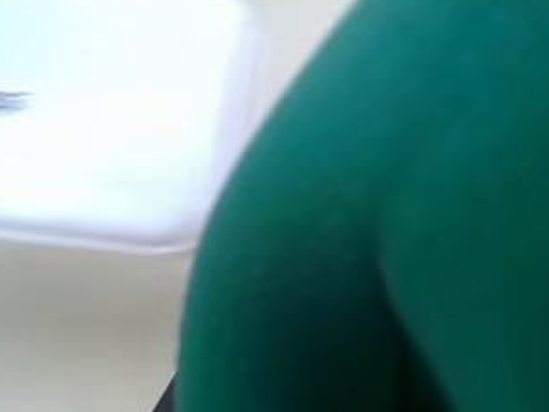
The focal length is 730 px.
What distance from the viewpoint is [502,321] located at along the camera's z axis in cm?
6.6

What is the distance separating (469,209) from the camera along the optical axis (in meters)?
0.071

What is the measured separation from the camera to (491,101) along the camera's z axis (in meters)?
0.064

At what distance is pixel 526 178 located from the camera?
6.7 cm

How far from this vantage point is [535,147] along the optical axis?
65mm
